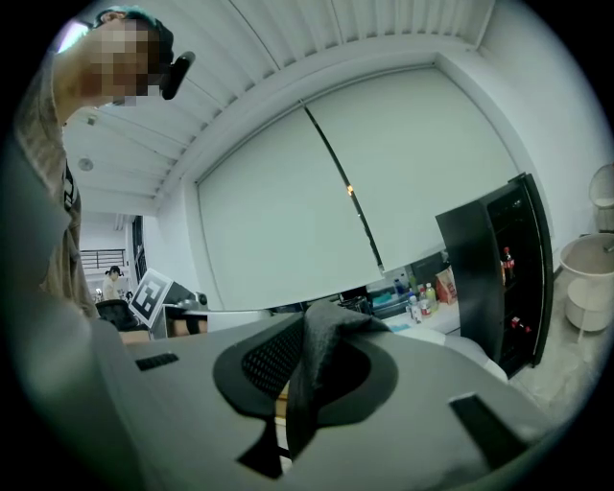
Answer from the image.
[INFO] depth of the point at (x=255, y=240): 1.30 m
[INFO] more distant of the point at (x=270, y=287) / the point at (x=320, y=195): the point at (x=270, y=287)
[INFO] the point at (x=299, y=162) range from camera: 1.15 m
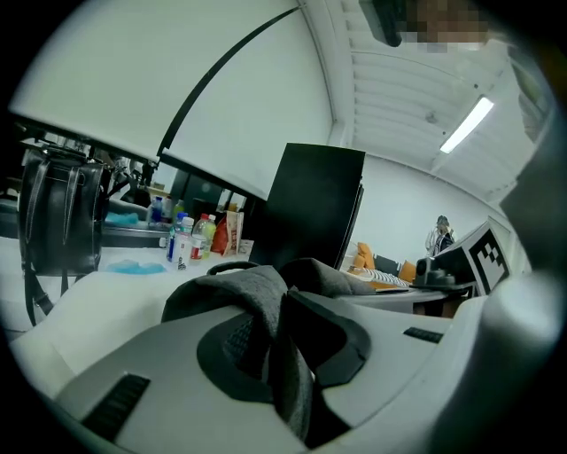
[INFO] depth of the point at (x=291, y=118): 0.89 m
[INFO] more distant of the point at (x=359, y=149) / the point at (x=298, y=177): the point at (x=359, y=149)
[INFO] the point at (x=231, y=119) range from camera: 0.50 m
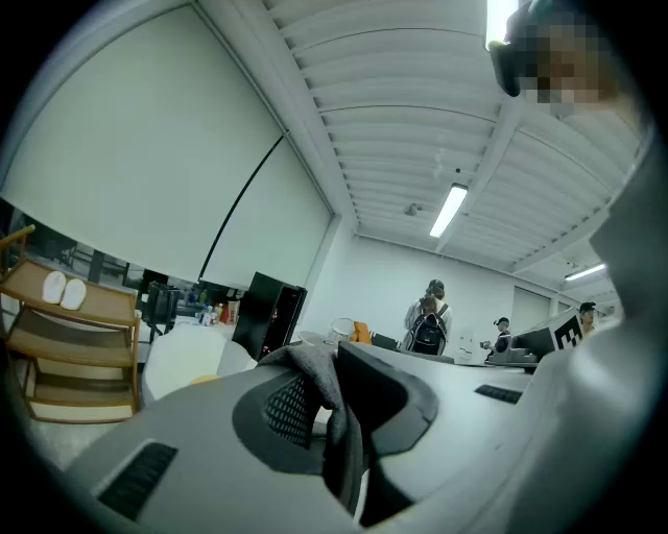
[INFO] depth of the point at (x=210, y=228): 1.10 m
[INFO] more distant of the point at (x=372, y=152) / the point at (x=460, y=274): the point at (x=460, y=274)
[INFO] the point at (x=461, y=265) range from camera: 2.98 m
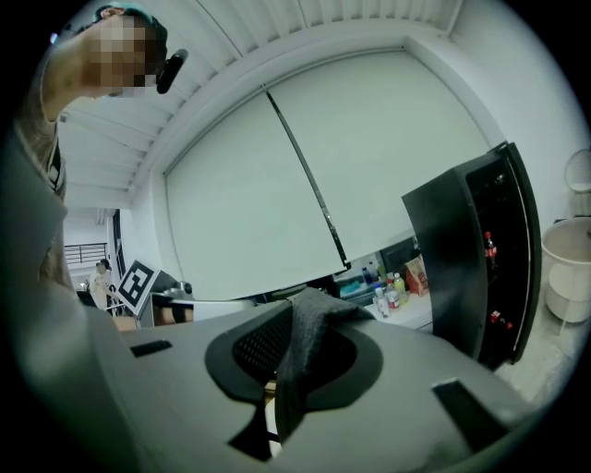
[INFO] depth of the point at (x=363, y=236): 0.82 m
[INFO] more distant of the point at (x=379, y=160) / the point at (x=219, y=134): the point at (x=219, y=134)
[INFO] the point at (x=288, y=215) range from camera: 0.95 m
